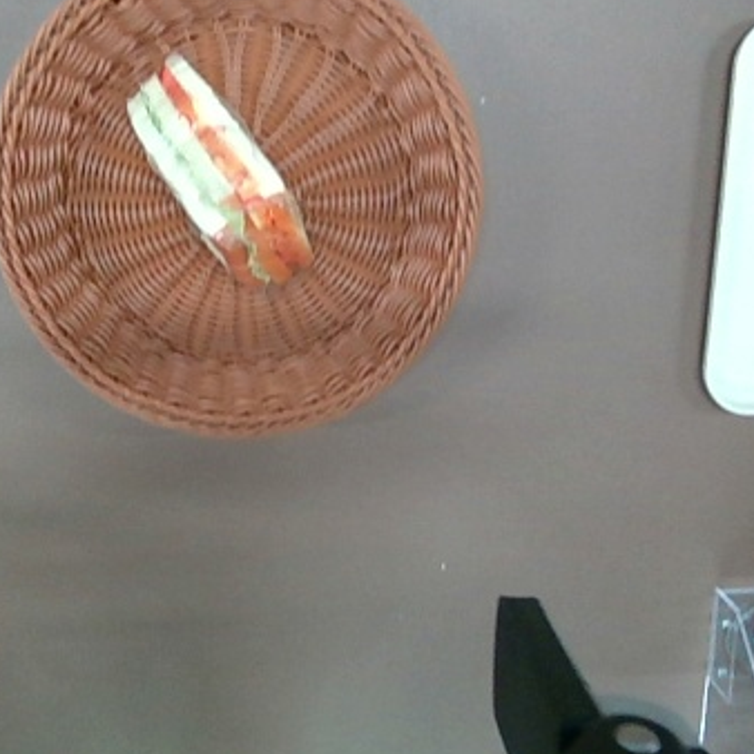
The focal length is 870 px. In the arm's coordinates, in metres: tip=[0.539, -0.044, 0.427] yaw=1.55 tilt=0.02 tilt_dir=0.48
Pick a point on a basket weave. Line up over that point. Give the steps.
Basket weave: pixel (337, 81)
Where the gripper would land: (283, 298)
Error right in the picture ≈ 0.035 m
Error up in the picture ≈ 0.138 m
Picture right, in the arm's axes = (cos(yaw), sin(yaw)) = (cos(1.55), sin(1.55)) = (0.021, 1.000)
Picture up, in the arm's axes = (-sin(yaw), cos(yaw)) = (-1.000, 0.021)
Move = error right · picture right + error up · picture up = 0.035 · (0.021, 1.000) + 0.138 · (-1.000, 0.021) = (-0.137, 0.038) m
New position = tip + move = (0.539, -0.044) + (-0.137, 0.038) = (0.402, -0.006) m
Distance to move = √((-0.137)² + 0.038²) = 0.142 m
Lined up before moving (within 0.02 m)? 0.142 ≥ 0.02, so no
